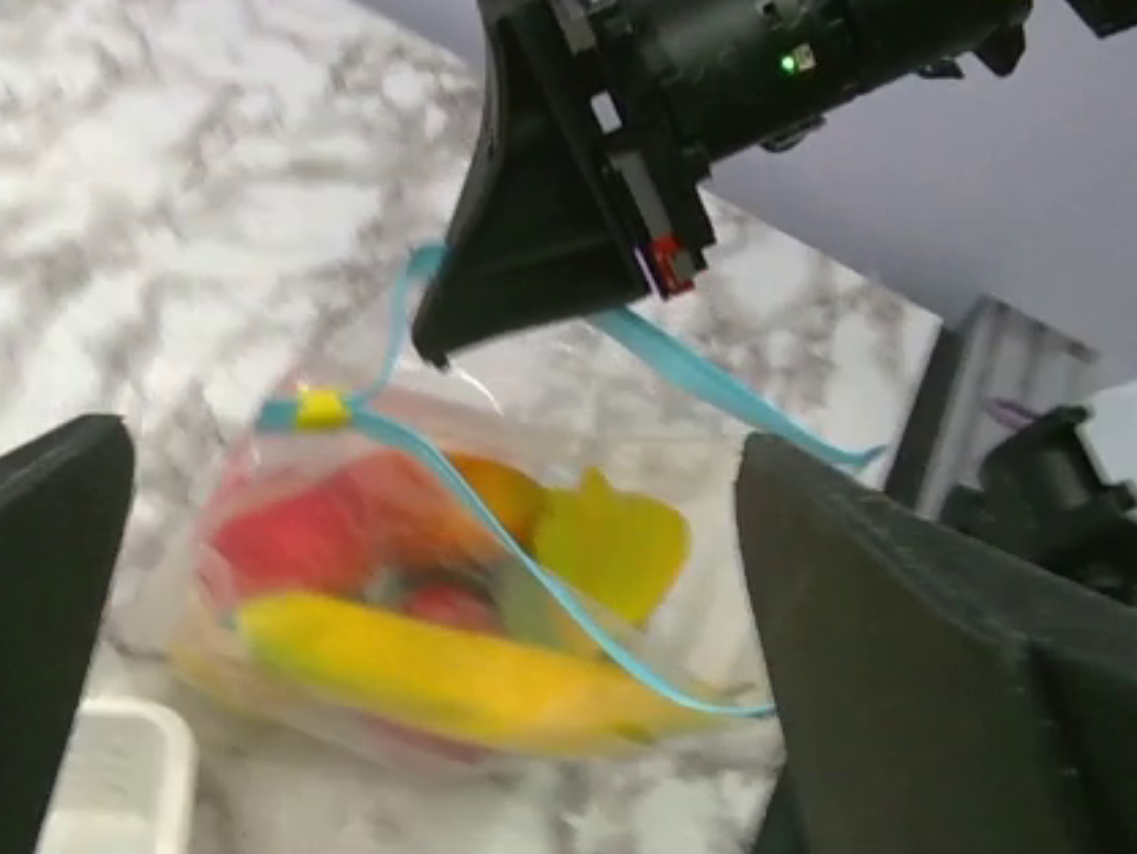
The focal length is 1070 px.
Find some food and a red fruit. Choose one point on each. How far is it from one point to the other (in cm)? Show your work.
Food: pixel (500, 694), depth: about 35.6 cm
Red fruit: pixel (293, 544), depth: about 38.1 cm
Gap across the image: about 8.6 cm
Depth gap = 38.1 - 35.6 = 2.5 cm
Distance = sqrt(gap across the image^2 + depth gap^2) = sqrt(8.6^2 + 2.5^2) = 9.0 cm
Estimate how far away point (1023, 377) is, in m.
0.758
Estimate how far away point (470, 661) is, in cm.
35.9
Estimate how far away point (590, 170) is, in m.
0.304
